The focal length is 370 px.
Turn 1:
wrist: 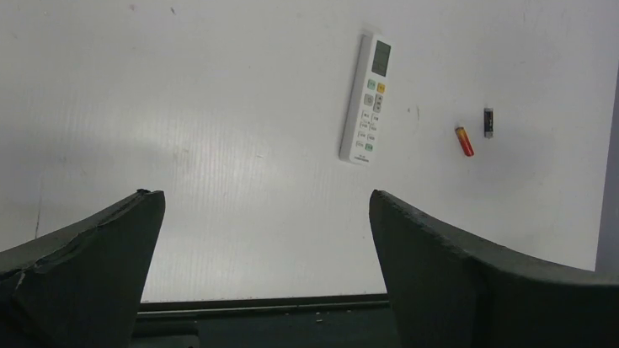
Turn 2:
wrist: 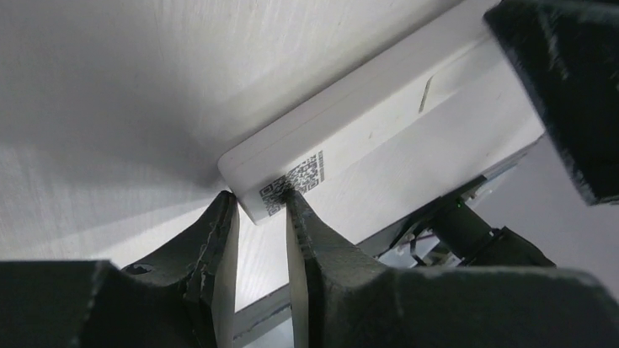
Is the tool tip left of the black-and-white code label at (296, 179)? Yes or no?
yes
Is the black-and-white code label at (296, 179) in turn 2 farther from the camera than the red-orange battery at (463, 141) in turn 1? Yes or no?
no
